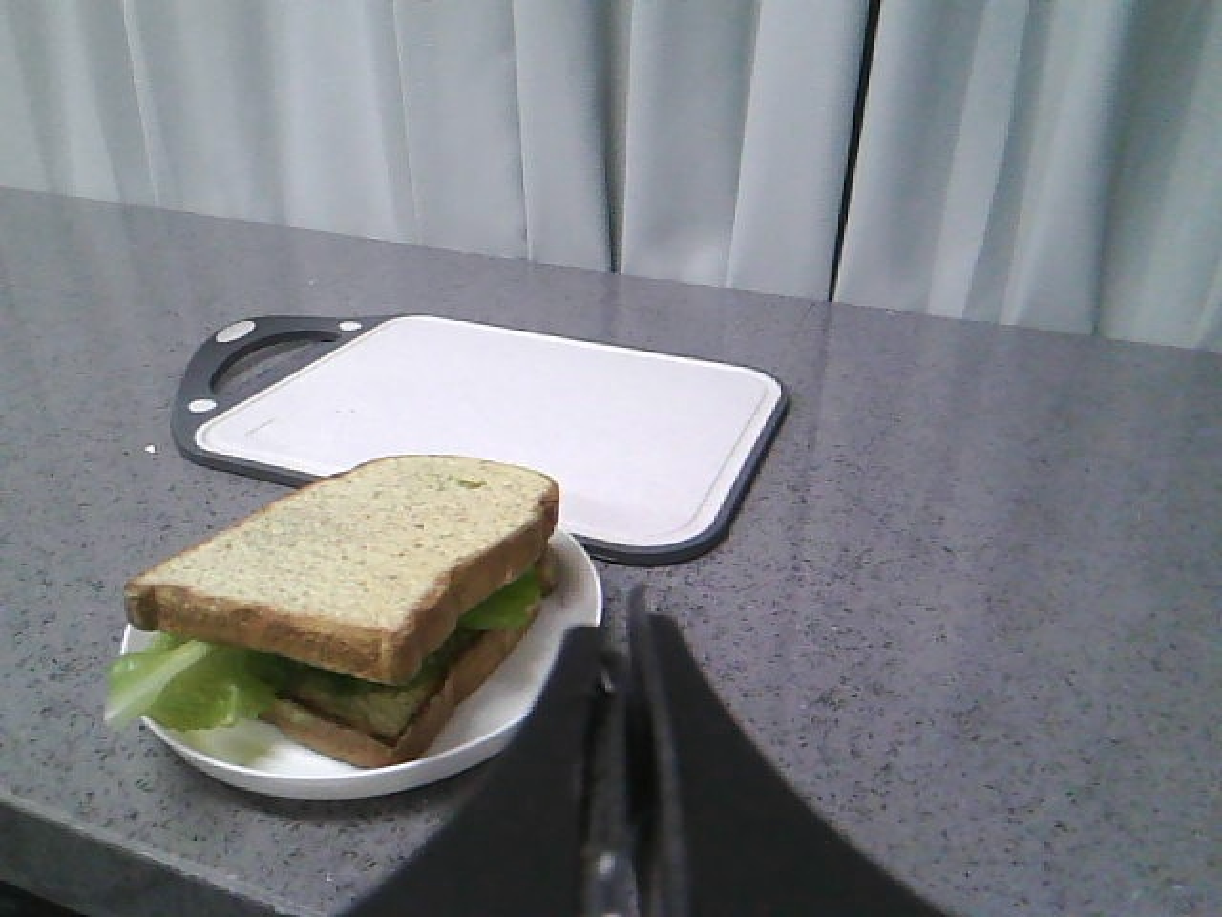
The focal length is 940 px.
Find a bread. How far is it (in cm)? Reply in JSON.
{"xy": [350, 577], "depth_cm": 31.7}
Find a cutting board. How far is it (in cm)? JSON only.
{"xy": [652, 440], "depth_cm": 54.5}
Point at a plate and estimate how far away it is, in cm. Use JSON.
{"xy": [252, 755], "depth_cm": 32.8}
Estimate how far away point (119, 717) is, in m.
0.285
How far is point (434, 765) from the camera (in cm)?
30.7
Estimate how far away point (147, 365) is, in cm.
64.0
